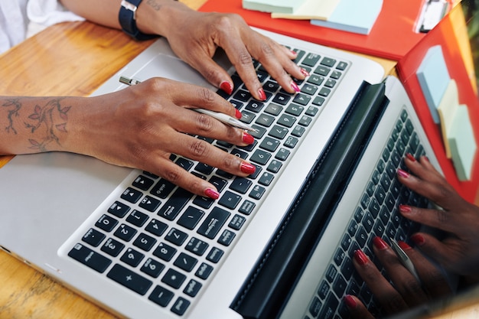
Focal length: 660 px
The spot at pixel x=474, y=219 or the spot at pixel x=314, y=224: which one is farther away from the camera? the spot at pixel x=314, y=224
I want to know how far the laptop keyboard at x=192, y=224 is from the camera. Roughly 61.4 cm from the viewpoint.
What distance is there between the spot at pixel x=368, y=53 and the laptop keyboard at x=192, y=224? Roughly 33.5 cm.
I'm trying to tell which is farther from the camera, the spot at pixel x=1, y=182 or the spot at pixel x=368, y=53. The spot at pixel x=368, y=53 lies farther out.
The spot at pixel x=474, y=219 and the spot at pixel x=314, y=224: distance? 15.1 cm or so.
